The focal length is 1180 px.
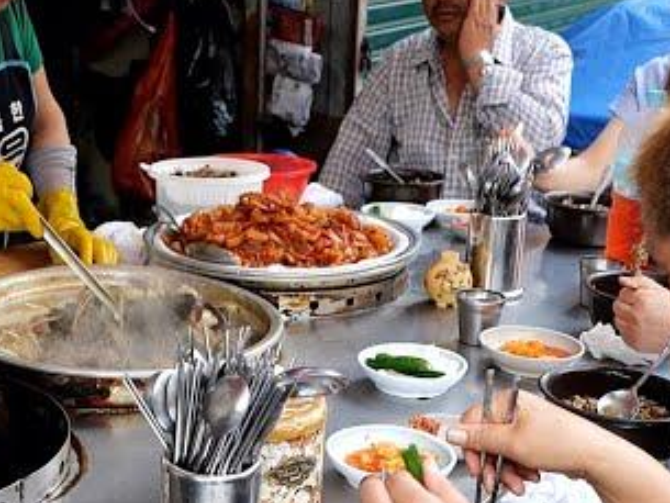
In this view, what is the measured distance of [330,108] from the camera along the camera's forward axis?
6.31 m

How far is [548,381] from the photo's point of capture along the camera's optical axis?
7.81 ft

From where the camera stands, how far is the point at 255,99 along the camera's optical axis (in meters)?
6.27

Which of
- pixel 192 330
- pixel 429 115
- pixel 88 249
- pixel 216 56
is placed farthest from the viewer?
pixel 216 56

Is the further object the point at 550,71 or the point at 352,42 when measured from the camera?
the point at 352,42

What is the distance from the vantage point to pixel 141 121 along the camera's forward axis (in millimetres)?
5822

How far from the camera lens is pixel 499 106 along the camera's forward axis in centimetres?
434

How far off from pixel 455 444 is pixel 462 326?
31.4 inches

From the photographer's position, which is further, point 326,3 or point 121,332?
point 326,3

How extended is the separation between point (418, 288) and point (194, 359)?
1533 millimetres

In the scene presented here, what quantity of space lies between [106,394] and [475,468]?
0.71m

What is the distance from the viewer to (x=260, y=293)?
9.02 feet

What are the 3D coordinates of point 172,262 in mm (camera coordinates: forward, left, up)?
(2821, 390, -26)

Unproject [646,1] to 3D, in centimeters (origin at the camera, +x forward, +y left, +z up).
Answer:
(777, -202, 162)

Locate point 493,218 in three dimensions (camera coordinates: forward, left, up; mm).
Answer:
(2931, -389, 81)

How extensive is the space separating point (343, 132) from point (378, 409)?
2.47 metres

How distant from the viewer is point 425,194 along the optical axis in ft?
12.8

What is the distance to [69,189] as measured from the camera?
3.39 metres

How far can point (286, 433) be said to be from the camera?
1.73 meters

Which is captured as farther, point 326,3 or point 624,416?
point 326,3

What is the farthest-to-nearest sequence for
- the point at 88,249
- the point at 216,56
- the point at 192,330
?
the point at 216,56, the point at 88,249, the point at 192,330

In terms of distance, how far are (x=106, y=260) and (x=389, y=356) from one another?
30.4 inches

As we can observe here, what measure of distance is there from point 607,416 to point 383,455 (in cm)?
47
